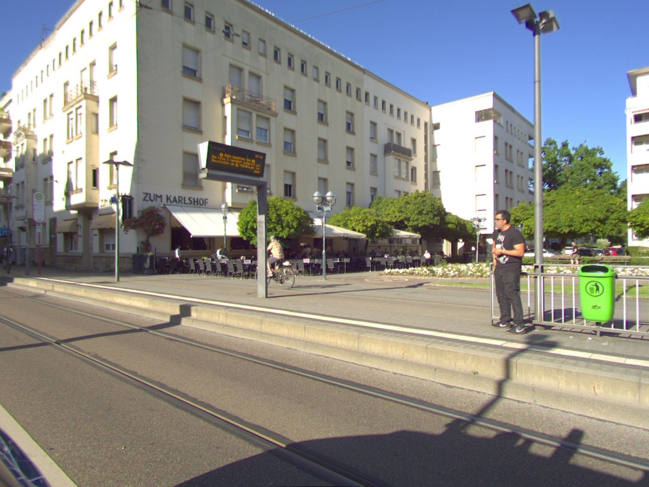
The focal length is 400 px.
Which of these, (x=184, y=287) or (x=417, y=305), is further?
(x=184, y=287)

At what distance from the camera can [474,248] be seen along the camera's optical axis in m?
48.7

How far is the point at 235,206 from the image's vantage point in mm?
26889

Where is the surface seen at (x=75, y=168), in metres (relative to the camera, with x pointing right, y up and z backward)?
(-16.63, 4.88, -26.97)

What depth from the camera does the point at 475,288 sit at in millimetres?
13995

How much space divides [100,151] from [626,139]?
47.3 metres

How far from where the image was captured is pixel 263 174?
9914 mm

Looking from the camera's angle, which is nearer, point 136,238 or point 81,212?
point 136,238

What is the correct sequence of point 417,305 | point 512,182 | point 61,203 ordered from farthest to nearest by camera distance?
point 512,182 → point 61,203 → point 417,305

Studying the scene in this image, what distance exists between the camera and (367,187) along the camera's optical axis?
131 ft

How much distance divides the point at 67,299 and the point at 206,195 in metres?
14.6

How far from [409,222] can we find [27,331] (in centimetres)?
2986

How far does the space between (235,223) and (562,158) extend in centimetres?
6614

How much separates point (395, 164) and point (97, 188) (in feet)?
92.1

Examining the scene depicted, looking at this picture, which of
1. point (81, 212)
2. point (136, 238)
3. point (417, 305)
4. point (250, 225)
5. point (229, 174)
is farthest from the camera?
point (81, 212)

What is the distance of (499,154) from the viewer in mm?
47340

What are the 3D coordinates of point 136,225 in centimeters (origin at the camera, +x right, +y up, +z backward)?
(-1033, 94, -2218)

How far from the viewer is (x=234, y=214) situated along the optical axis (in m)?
27.1

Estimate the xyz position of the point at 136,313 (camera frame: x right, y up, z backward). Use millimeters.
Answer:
(-4273, -1553, -9219)

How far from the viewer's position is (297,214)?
21.8 metres

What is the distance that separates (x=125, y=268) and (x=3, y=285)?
21.0ft

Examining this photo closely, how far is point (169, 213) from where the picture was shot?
23.2 m

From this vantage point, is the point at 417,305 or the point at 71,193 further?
the point at 71,193
